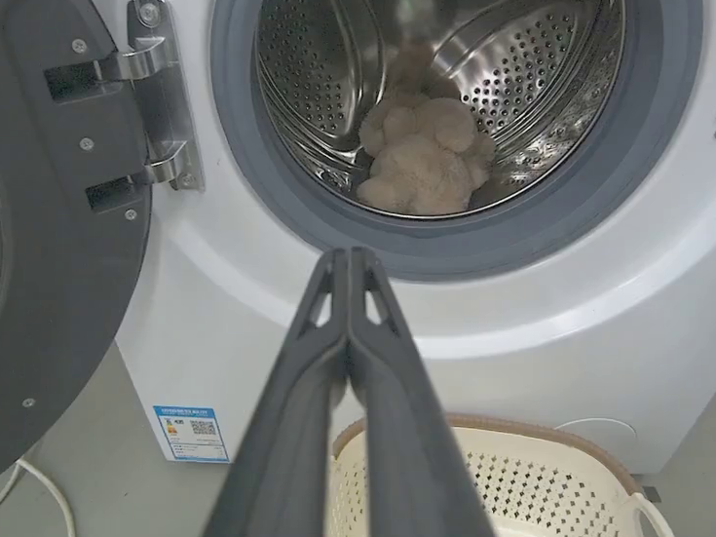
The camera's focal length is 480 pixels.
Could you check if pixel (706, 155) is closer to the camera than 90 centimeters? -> Yep
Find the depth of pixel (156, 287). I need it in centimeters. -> Approx. 42.5 centimeters
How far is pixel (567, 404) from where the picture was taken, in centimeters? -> Approx. 50.1 centimeters
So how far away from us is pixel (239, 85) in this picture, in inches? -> Approx. 13.0 inches
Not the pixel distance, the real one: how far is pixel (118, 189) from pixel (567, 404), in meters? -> Approx. 0.466 meters
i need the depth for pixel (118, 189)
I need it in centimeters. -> Approx. 32.0 centimeters
